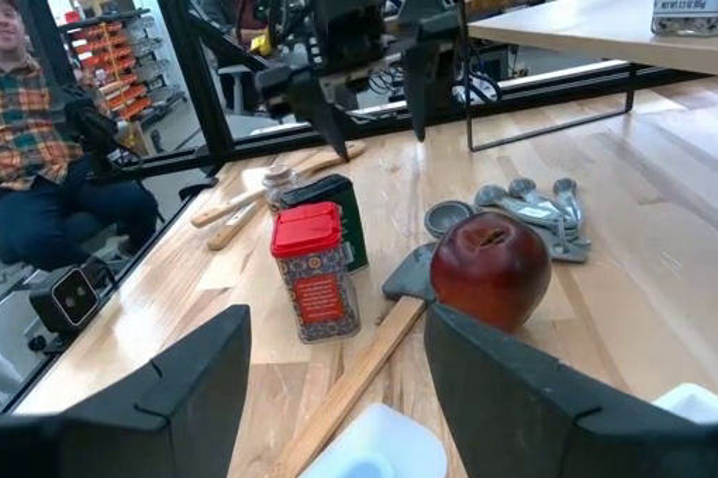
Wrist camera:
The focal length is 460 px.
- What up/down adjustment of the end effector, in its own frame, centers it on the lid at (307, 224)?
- down 3.4 cm
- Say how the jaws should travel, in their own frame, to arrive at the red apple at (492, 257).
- right 9.6 cm, down 3.5 cm and forward 14.1 cm
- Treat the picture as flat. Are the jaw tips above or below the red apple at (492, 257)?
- below
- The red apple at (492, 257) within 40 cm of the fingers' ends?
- yes
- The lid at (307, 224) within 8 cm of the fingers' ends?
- no
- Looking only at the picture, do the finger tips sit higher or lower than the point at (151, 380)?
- higher
